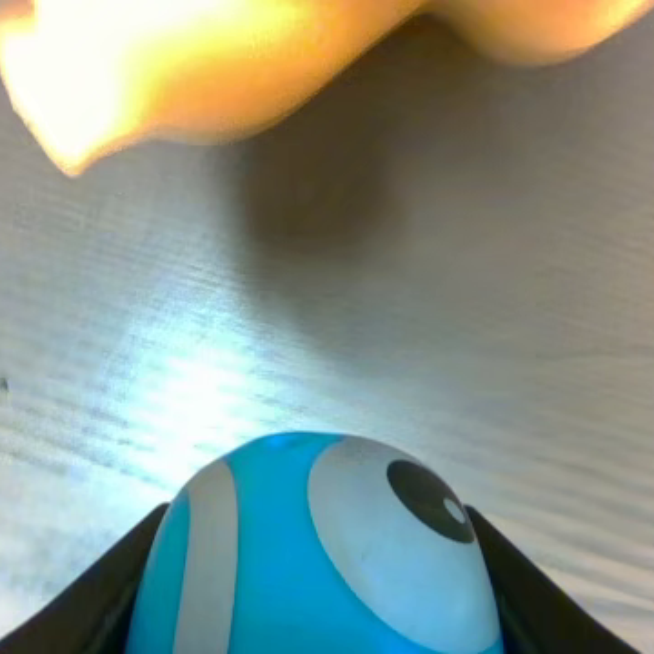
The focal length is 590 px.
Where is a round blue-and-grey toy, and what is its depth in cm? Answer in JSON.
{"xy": [317, 556], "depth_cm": 6.6}
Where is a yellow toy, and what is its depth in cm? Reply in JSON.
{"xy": [128, 71], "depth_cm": 9.9}
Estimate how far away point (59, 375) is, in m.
0.17
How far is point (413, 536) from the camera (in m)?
0.07
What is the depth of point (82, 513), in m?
0.18
